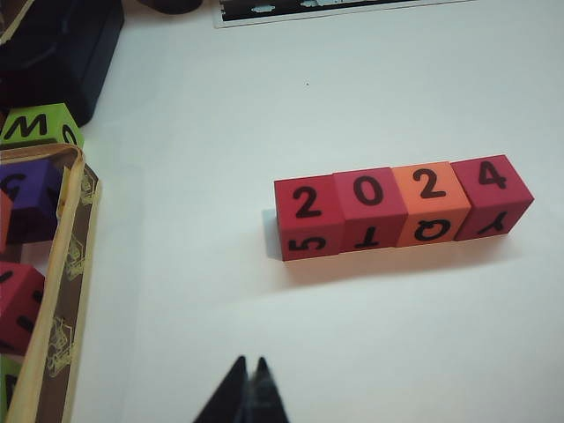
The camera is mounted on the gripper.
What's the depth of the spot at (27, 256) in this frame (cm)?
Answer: 35.2 centimeters
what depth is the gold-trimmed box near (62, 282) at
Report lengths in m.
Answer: 0.299 meters
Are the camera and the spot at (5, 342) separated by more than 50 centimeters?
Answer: nope
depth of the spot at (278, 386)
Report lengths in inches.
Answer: 11.3 inches
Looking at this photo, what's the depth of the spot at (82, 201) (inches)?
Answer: 13.9 inches
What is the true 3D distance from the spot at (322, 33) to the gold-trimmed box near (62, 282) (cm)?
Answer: 45.4 centimeters
